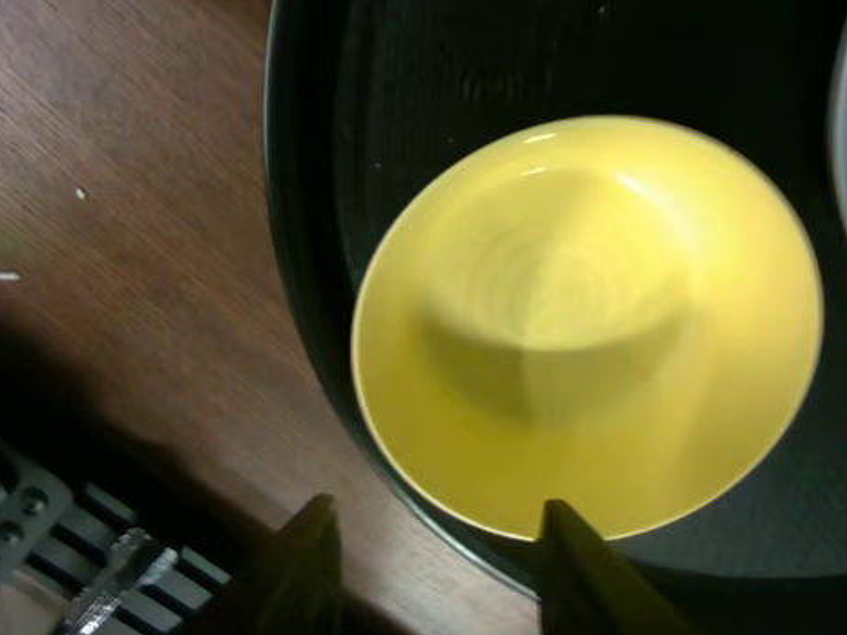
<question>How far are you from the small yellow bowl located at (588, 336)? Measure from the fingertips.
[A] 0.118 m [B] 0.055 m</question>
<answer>[A] 0.118 m</answer>
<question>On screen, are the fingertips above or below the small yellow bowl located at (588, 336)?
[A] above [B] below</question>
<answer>[B] below</answer>
